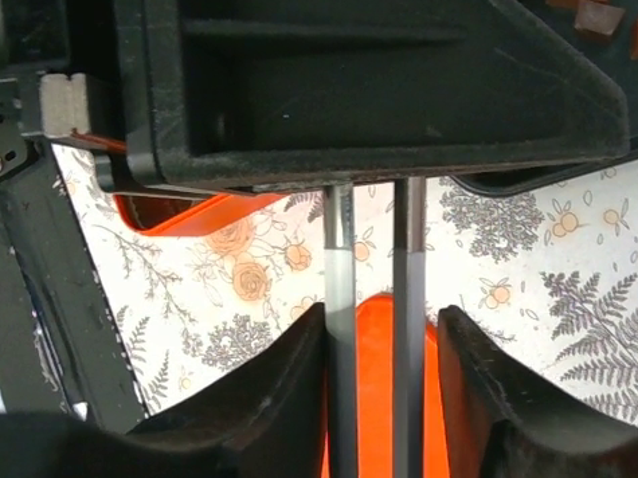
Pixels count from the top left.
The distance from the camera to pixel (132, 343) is 44.5 centimeters.
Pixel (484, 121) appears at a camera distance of 10.1 centimeters.
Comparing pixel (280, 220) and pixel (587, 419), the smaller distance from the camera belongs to pixel (587, 419).
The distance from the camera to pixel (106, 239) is 45.4 centimeters.
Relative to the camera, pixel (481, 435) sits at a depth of 8.7 centimeters.
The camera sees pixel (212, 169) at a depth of 9.2 centimeters.
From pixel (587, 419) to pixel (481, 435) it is 1.9 centimeters.
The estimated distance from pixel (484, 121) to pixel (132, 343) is 39.4 centimeters.
